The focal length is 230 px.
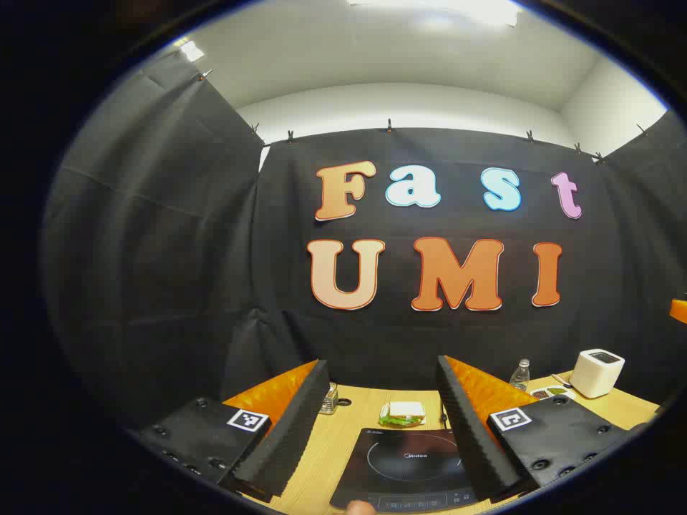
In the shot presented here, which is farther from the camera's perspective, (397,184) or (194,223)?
(397,184)

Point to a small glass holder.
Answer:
[328, 398]

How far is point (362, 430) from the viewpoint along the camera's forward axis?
0.435 m

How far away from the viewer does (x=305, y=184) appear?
3.193 ft

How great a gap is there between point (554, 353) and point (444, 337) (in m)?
0.475

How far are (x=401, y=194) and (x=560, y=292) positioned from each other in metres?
0.759

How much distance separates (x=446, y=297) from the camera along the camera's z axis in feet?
2.259

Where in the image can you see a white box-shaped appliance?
(597, 372)

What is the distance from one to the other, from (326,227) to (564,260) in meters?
0.962

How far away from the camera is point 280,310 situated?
3.066 ft

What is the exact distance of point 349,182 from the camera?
907 mm

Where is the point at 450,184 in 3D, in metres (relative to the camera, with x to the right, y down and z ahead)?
(0.397, -0.322, 0.761)

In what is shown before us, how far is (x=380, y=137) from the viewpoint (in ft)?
3.011

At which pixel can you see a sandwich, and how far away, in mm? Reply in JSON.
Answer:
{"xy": [402, 413], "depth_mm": 514}

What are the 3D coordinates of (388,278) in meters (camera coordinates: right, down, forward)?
(0.154, 0.083, 0.778)

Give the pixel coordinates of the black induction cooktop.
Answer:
(416, 461)

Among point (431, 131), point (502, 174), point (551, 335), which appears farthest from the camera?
point (431, 131)

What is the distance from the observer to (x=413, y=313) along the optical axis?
0.725 metres

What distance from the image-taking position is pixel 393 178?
33.31 inches

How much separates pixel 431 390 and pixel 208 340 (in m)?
0.861

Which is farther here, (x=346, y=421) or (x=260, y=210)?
(x=260, y=210)
